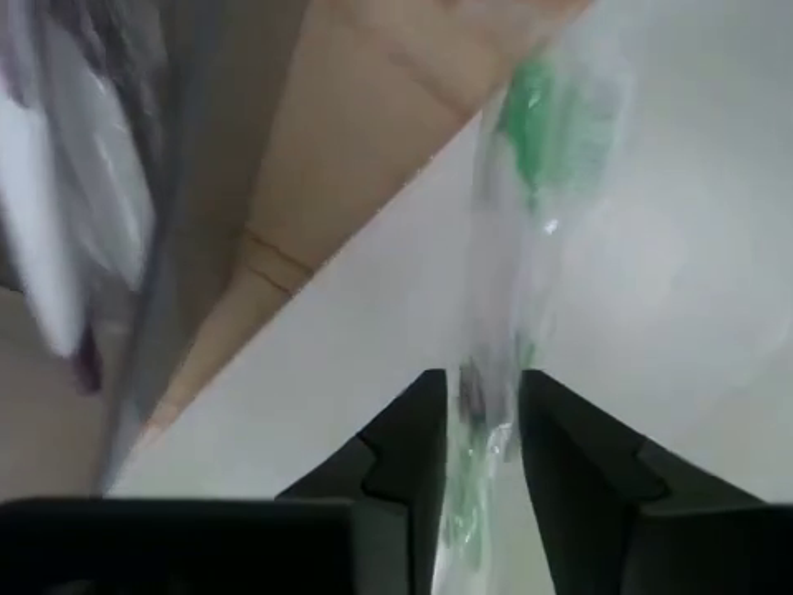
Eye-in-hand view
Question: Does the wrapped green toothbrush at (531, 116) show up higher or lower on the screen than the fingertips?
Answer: In the 2D image, the wrapped green toothbrush at (531, 116) appears higher than the fingertips.

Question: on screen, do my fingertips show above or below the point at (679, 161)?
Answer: In the camera image, the fingertips are below the point at (679, 161).

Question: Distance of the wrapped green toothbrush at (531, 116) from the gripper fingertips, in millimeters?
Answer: It measures 81 millimeters.

